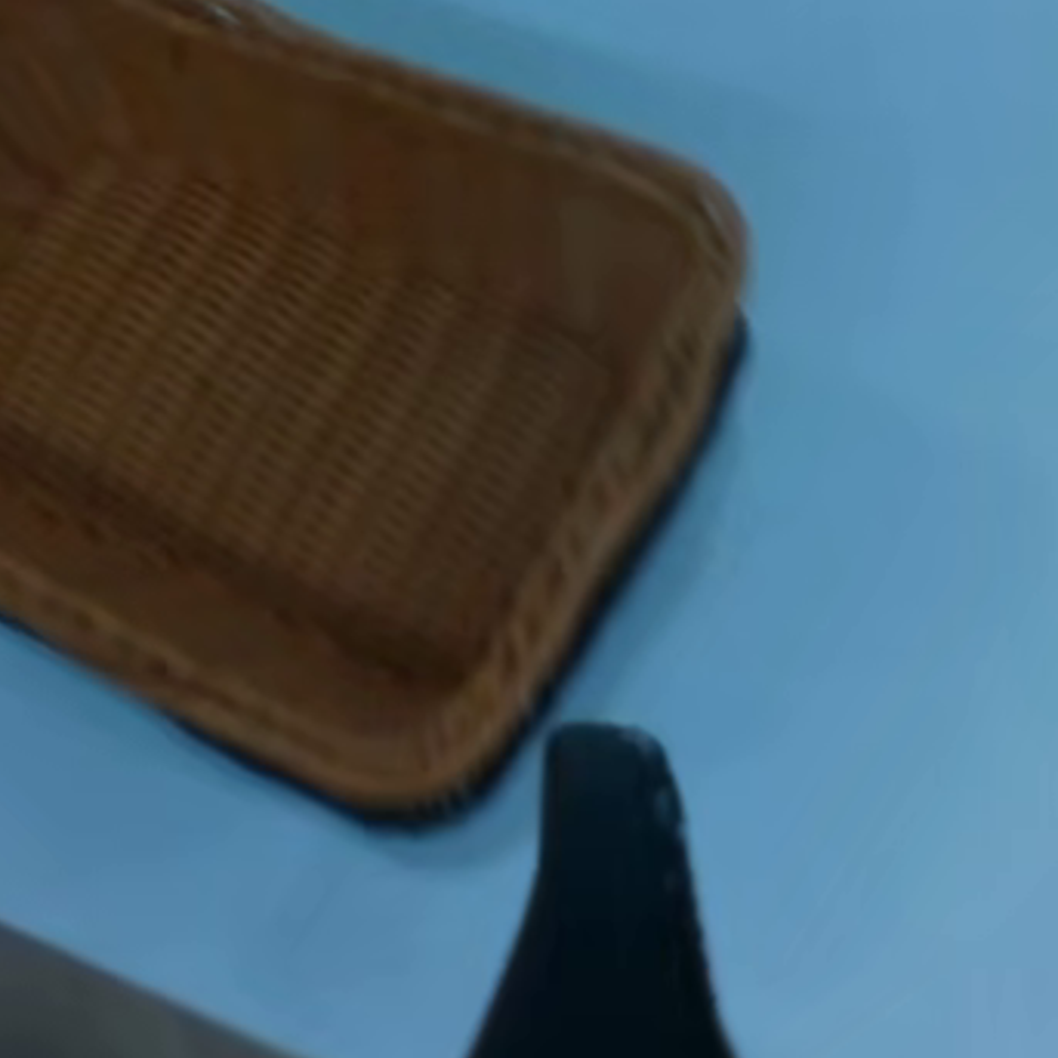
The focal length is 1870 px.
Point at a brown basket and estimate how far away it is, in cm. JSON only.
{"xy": [226, 359], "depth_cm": 65.1}
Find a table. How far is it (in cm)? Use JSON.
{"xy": [982, 53], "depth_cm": 67.2}
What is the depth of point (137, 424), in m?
0.647
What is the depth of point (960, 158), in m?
0.660
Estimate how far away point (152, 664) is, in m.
0.493
